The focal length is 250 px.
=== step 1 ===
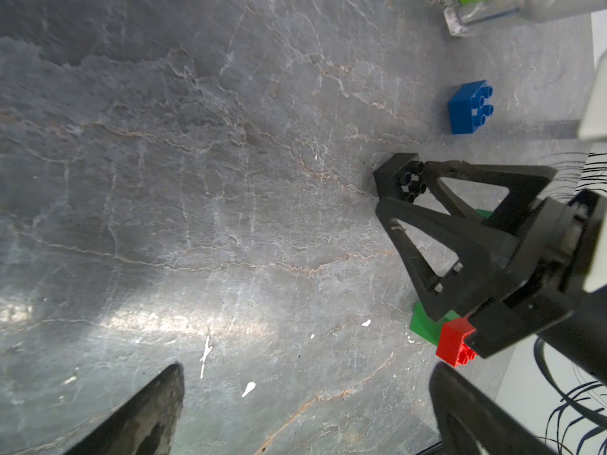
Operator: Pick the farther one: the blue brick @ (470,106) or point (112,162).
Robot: The blue brick @ (470,106)
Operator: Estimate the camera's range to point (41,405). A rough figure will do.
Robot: 109 millimeters
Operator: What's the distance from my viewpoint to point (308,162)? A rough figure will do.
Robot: 161 millimeters
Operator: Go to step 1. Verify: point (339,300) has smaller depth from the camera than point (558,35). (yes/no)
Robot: Yes
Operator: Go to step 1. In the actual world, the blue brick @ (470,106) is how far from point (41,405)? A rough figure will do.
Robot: 329 millimeters
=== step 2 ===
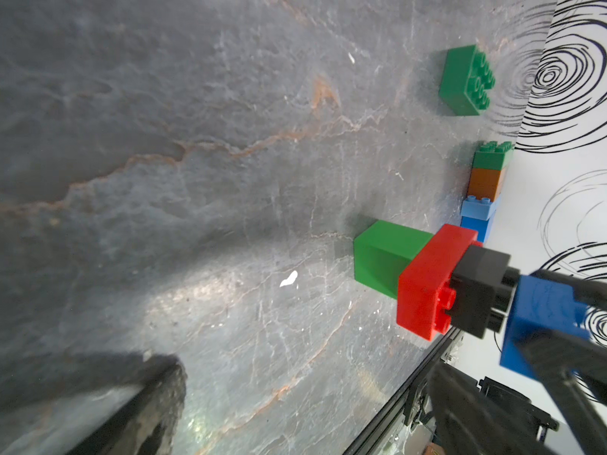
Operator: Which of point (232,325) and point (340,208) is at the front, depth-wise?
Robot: Point (232,325)
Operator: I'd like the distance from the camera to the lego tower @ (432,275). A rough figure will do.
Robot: 127 millimeters
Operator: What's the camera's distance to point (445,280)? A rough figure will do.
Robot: 124 millimeters
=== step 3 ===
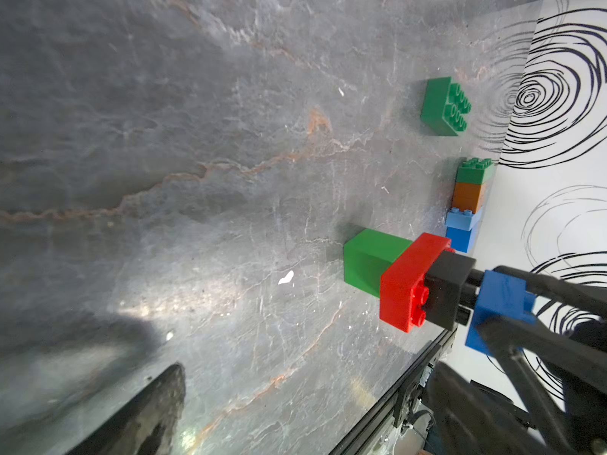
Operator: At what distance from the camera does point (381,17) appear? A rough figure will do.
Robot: 157 millimeters
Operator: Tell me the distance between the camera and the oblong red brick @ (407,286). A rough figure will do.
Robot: 139 millimeters
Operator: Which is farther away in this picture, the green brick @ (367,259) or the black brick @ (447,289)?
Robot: The green brick
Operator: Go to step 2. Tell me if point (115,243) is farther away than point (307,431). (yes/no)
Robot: No
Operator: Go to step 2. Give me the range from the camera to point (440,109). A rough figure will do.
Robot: 215 millimeters
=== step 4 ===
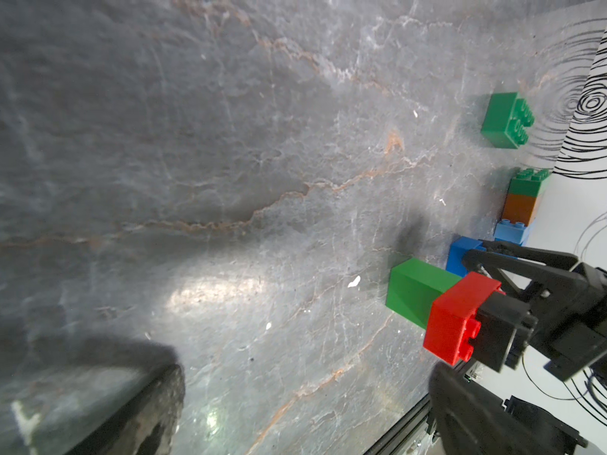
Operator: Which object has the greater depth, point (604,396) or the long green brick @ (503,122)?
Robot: Point (604,396)
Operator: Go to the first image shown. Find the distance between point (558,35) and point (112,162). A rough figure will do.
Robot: 533 millimeters
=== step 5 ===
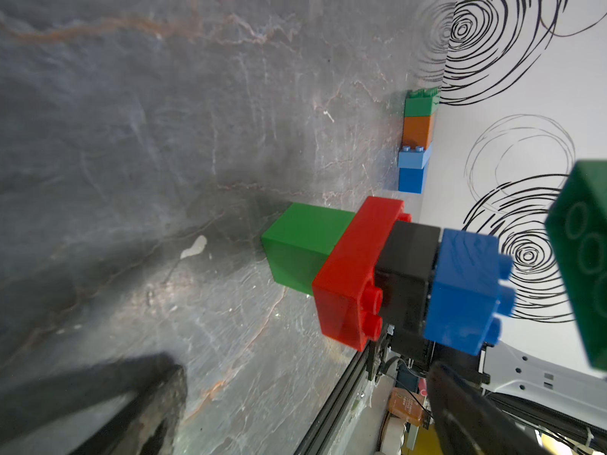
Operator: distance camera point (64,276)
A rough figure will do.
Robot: 64 millimeters
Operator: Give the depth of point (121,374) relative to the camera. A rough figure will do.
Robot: 80 millimeters
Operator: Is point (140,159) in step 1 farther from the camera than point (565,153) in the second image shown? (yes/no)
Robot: No
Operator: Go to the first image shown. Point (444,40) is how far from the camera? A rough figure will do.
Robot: 212 millimeters
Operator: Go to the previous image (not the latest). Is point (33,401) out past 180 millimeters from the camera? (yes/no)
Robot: No
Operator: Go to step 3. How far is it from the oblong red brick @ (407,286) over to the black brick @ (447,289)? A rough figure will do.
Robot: 23 millimeters
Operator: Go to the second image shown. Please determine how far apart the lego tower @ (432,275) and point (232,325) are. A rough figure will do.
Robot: 98 millimeters
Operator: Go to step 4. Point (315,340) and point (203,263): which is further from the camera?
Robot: Point (315,340)
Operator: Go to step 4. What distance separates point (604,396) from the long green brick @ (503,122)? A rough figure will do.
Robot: 689 millimeters
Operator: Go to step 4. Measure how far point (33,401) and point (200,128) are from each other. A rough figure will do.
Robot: 88 millimeters
